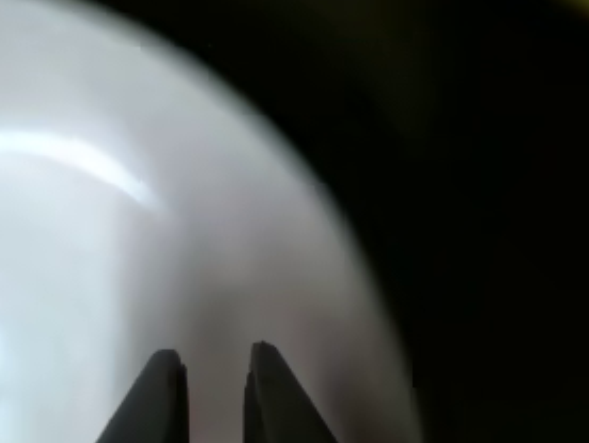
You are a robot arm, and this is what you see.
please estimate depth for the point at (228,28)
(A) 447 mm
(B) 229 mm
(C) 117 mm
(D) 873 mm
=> (C)
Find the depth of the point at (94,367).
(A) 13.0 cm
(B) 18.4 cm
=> (A)
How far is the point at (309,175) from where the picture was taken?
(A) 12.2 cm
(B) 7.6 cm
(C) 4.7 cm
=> (A)
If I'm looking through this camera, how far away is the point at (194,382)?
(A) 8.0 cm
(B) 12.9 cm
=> (B)
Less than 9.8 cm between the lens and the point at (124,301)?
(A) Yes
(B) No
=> (B)
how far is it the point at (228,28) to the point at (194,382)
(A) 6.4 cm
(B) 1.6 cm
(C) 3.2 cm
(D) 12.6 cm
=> (A)
